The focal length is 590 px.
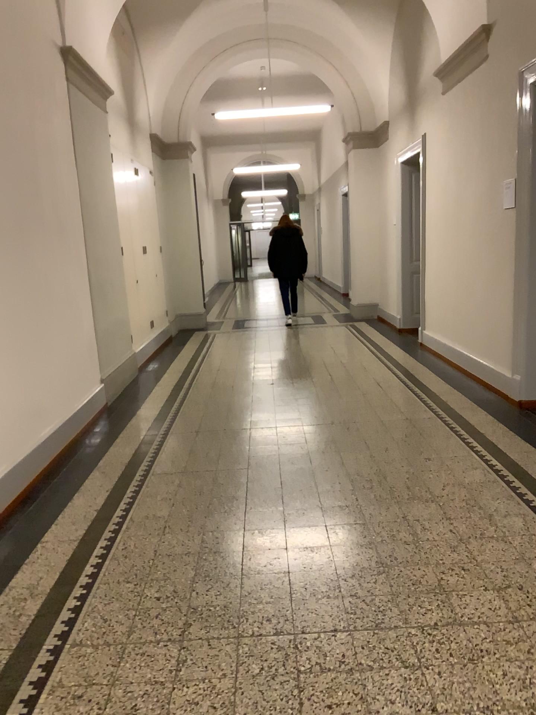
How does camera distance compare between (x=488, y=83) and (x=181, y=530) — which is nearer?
(x=181, y=530)

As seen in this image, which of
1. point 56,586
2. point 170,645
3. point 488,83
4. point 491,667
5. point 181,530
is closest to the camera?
point 491,667

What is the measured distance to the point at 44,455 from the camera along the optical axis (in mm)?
3680

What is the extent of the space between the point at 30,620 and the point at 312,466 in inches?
72.4

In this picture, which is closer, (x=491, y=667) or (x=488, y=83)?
(x=491, y=667)

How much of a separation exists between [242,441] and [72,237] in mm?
2185

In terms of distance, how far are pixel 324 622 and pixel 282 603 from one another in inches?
7.9

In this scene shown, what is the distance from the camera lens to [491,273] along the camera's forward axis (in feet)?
16.3

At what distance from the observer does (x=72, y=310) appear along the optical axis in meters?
4.68

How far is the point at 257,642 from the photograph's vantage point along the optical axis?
6.82ft

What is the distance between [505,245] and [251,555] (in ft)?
10.9

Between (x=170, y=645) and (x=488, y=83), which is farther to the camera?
(x=488, y=83)

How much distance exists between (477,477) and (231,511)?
138 centimetres

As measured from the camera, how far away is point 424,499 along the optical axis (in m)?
3.08

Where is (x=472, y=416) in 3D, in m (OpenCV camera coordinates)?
(1.49, 0.48, 4.32)

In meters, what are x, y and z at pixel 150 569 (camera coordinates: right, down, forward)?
(-0.51, 0.96, 2.60)

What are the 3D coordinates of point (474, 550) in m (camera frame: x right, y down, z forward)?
(0.91, 0.87, 2.59)

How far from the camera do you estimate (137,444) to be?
13.6 ft

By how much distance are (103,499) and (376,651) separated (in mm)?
1840

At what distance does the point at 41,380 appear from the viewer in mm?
3936

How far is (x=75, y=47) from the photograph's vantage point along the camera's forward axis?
4996mm

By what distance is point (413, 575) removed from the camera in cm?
243

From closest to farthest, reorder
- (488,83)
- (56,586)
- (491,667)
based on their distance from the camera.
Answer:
(491,667)
(56,586)
(488,83)
